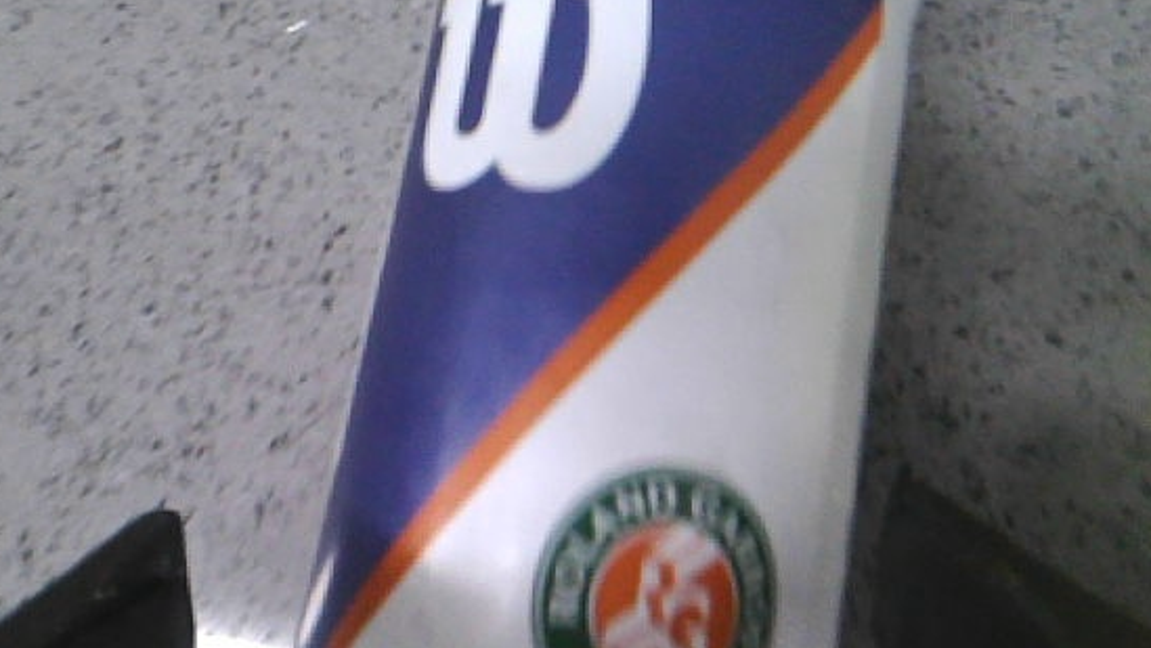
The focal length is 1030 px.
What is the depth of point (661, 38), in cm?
12.4
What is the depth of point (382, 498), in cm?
12.3
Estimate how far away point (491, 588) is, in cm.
11.4
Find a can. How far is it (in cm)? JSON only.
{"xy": [571, 613], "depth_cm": 11.2}
